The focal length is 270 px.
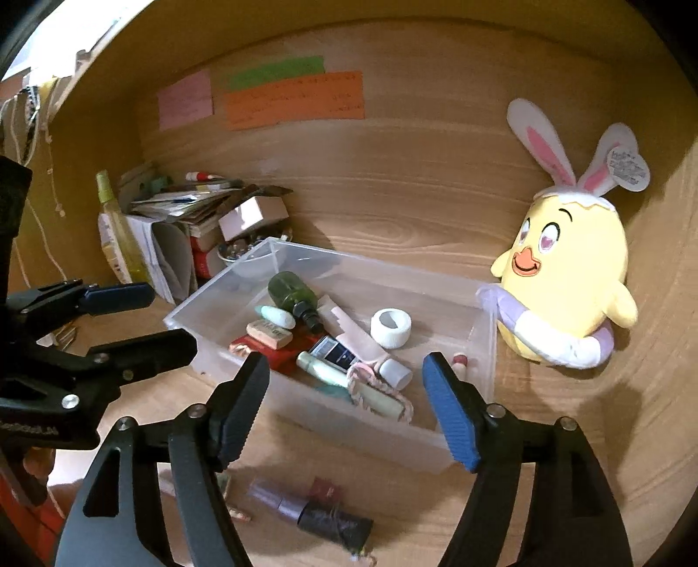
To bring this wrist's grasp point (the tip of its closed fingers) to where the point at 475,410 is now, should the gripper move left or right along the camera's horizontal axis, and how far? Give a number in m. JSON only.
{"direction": "right", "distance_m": 0.041}

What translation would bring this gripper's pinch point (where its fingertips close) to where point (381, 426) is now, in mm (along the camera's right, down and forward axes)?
(19, 39, 5)

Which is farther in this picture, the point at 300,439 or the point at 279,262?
the point at 279,262

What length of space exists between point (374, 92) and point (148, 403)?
1.409 feet

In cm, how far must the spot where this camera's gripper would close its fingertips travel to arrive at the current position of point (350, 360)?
12.0

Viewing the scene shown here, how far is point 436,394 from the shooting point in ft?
0.321

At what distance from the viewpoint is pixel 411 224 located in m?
0.341

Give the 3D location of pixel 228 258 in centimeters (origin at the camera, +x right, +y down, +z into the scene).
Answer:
(-15.5, -4.2, 33.6)

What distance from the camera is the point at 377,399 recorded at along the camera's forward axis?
204 millimetres

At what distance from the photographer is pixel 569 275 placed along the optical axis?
16.3cm

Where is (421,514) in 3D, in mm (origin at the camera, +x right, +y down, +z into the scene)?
(55, 160, 137)

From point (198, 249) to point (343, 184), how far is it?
0.734 feet

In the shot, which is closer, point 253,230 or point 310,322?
point 310,322

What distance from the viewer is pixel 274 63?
255 mm

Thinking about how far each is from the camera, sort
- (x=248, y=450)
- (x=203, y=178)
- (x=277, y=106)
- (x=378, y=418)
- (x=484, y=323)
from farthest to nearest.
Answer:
(x=203, y=178) > (x=277, y=106) > (x=484, y=323) > (x=248, y=450) > (x=378, y=418)

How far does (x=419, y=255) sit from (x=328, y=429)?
0.858ft

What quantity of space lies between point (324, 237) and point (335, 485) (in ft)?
1.055

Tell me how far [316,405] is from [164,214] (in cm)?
29.9

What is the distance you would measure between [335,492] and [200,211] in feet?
1.150

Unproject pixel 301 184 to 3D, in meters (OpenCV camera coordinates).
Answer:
(-0.061, -0.148, 0.356)

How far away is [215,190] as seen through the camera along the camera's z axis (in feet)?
1.064

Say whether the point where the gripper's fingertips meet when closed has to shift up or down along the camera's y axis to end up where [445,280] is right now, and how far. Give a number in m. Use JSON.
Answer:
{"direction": "up", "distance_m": 0.045}

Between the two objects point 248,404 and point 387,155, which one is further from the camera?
point 387,155

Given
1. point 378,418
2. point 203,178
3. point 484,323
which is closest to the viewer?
point 378,418

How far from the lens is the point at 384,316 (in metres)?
0.275

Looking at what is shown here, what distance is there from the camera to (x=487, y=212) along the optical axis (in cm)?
29.4

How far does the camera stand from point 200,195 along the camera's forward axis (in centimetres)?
29.8
